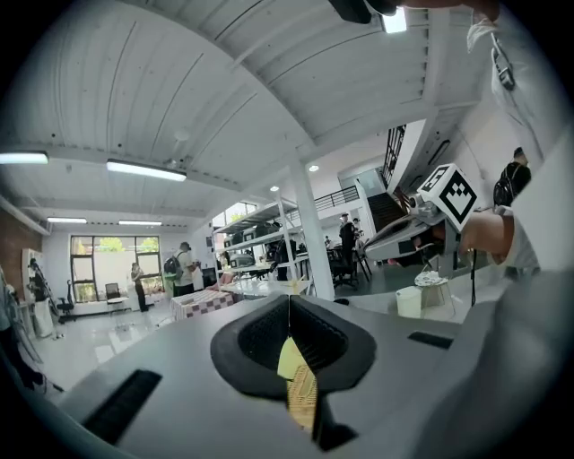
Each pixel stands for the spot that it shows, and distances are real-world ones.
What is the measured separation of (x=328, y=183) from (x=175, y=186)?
7852 mm

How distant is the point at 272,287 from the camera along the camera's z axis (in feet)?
7.092

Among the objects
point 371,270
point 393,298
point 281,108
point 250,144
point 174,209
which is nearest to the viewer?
point 281,108

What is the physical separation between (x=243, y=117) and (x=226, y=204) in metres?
2.403

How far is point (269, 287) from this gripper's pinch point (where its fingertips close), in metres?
2.311

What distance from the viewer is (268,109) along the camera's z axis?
1382 mm

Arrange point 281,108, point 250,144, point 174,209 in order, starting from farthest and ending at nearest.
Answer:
1. point 174,209
2. point 250,144
3. point 281,108

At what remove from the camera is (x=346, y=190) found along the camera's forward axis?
7694 mm

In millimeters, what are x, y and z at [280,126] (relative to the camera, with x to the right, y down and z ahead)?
(-108, -1481, 1703)

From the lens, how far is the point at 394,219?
14.378ft

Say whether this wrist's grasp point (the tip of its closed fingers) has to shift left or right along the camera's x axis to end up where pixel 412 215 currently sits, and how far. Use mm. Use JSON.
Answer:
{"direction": "right", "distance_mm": 213}

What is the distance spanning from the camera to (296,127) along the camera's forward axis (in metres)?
1.570

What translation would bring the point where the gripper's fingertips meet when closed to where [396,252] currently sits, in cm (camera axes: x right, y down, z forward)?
(15.8, -1.7, 6.2)

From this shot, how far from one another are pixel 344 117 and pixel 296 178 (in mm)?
1262

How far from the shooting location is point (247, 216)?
2.172m

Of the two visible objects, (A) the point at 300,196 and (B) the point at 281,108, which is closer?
(B) the point at 281,108

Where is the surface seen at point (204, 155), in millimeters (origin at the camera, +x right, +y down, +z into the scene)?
(-1356, -1195, 1864)

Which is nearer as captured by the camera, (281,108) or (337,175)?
(281,108)

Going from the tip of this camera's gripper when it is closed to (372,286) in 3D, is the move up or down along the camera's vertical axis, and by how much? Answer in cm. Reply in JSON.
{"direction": "down", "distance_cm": 91.7}

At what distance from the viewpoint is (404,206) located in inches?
168.16

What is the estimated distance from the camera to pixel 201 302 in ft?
4.175

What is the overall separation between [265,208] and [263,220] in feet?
2.164

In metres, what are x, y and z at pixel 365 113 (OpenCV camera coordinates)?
(1.207, -1.789, 1.552)

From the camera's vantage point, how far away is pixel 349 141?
1862 millimetres

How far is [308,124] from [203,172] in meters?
2.078

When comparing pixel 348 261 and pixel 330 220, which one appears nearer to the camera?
pixel 348 261

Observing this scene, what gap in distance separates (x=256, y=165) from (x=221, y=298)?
237.3 cm
